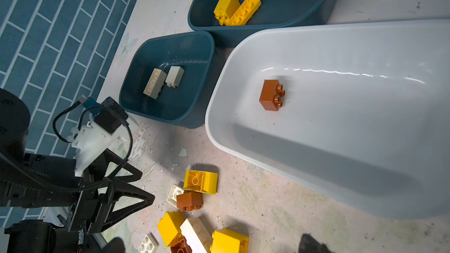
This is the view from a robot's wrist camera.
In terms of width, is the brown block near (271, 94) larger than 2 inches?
No.

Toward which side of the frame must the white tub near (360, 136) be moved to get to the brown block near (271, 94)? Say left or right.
left

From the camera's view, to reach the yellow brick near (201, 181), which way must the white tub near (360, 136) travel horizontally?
left

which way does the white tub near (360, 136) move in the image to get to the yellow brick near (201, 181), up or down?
down

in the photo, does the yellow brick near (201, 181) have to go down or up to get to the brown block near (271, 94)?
up

